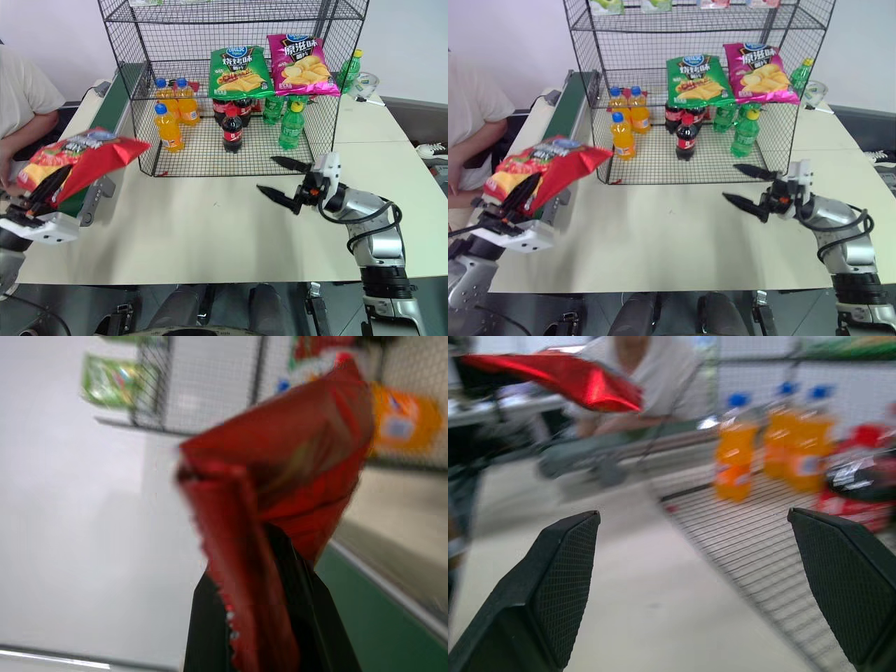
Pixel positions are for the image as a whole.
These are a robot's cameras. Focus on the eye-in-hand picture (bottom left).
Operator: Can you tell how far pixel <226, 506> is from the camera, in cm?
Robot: about 6 centimetres
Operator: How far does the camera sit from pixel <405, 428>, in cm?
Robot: about 30 centimetres
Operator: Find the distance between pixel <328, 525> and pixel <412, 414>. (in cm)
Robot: about 26 centimetres
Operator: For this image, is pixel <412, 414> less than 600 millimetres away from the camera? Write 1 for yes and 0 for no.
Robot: 1
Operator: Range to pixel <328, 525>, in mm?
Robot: about 111 millimetres
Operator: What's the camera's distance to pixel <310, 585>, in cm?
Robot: about 7 centimetres
